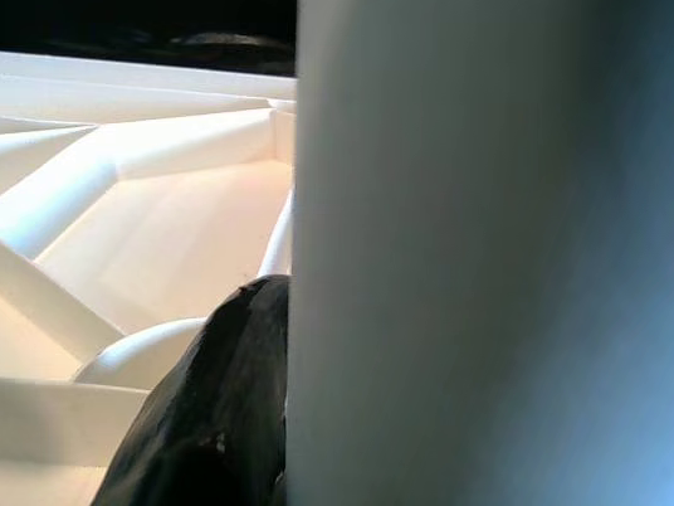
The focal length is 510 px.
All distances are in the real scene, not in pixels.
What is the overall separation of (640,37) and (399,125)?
22 millimetres

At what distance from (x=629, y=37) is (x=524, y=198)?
16 mm

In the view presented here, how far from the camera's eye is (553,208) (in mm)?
48

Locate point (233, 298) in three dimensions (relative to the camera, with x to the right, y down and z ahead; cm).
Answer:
(-1.6, 0.7, 8.0)

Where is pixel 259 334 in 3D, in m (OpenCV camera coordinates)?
(-0.011, 0.012, 0.073)

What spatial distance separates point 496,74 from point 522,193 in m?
0.011

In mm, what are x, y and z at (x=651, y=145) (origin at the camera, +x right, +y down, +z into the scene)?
(28, -10, 44)

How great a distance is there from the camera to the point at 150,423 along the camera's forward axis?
0.063 m

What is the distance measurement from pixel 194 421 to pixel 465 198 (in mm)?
40

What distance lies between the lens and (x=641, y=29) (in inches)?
1.61

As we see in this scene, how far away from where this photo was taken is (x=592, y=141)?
0.045 metres

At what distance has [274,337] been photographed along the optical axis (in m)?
0.075

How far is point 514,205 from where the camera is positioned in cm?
4.9

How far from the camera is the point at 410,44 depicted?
0.159 feet

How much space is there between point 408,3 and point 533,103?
1.5cm

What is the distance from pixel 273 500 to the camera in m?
0.068

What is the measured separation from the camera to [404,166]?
5.2cm
